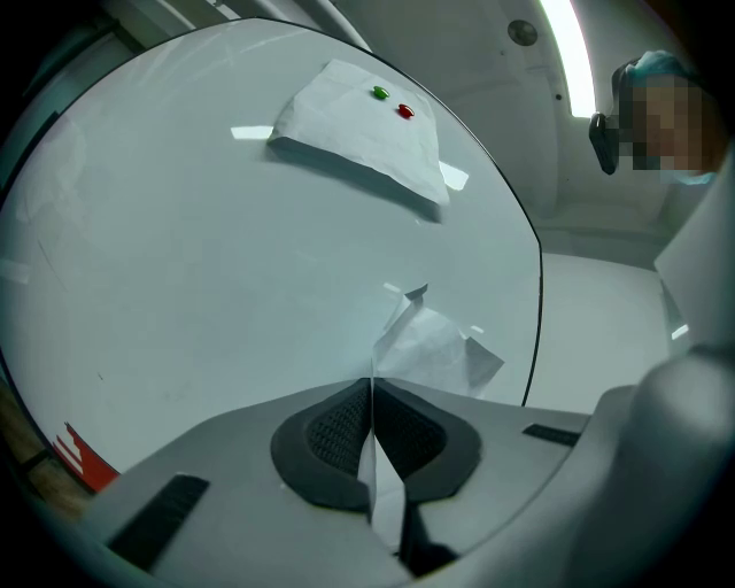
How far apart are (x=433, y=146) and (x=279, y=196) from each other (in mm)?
246

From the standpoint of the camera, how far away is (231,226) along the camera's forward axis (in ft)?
0.321

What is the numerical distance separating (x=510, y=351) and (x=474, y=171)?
0.347m

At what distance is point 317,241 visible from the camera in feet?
0.411

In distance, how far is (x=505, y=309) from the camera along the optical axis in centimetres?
25.0

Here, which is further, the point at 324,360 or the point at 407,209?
the point at 407,209

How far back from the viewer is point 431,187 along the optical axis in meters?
0.181

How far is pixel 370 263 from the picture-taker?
0.143 metres

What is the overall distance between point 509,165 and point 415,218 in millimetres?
580

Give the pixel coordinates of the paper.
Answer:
(431, 345)

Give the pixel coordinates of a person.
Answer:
[673,114]

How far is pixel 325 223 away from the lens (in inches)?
5.10

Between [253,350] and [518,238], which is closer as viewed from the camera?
[253,350]

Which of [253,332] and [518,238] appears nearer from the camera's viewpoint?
[253,332]

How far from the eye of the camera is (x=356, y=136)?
0.144 meters

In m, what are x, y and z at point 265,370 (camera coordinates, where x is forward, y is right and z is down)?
(0.099, -0.069, 0.051)

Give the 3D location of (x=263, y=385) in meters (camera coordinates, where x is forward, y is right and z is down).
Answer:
(0.097, -0.071, 0.062)

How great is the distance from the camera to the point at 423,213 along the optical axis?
18.0cm
